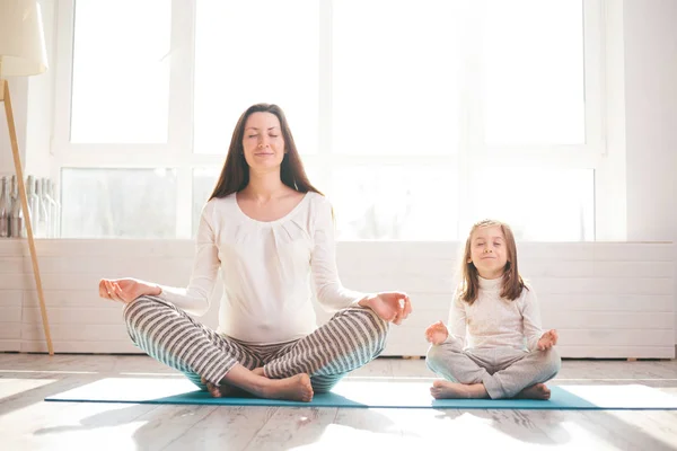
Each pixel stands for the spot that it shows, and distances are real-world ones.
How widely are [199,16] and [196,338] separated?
260 centimetres

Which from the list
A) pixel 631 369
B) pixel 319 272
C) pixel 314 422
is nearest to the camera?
pixel 314 422

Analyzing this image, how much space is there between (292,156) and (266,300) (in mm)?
497

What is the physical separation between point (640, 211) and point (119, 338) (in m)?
2.59

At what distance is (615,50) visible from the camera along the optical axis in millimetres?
3867

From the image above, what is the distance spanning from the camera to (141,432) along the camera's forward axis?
5.20 feet

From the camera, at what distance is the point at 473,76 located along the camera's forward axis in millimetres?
4027

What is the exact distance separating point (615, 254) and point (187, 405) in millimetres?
2244

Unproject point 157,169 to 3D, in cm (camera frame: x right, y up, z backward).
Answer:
(-99, 31, -405)

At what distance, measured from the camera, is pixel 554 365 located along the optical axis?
6.84 ft

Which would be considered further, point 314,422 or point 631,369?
point 631,369

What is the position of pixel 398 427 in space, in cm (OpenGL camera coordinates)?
(14, -46, -168)

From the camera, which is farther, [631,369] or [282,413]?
[631,369]

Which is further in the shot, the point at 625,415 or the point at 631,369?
the point at 631,369

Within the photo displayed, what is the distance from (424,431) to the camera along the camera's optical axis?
1.65 m

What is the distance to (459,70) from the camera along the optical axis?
4.05 meters

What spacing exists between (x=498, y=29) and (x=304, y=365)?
8.87ft

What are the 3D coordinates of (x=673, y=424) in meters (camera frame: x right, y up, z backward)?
(0.79, -0.47, -1.75)

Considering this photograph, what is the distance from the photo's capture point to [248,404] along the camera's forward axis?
1907 millimetres

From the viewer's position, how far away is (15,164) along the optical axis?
346 centimetres

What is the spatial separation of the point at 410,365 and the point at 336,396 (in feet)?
3.36

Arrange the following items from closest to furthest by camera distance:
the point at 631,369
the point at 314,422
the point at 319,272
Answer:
the point at 314,422 → the point at 319,272 → the point at 631,369

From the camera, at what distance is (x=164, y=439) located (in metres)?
1.51
